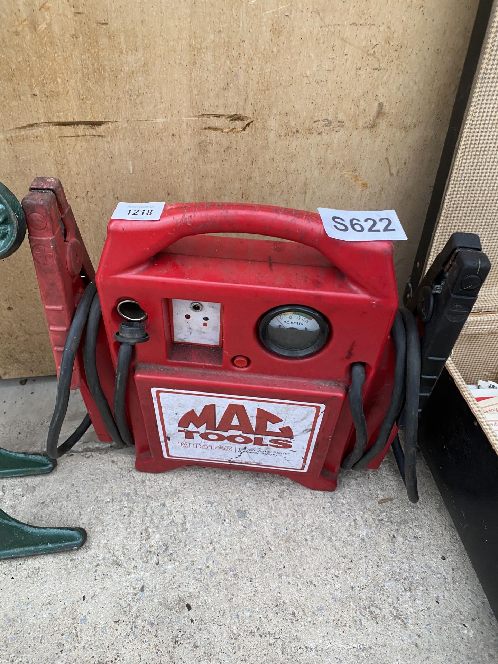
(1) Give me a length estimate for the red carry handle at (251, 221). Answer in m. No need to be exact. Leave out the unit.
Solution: 0.27
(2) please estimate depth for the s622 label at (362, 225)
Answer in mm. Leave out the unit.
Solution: 499
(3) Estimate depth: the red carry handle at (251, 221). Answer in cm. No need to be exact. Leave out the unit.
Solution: 49
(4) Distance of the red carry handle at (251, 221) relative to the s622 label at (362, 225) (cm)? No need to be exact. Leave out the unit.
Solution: 11
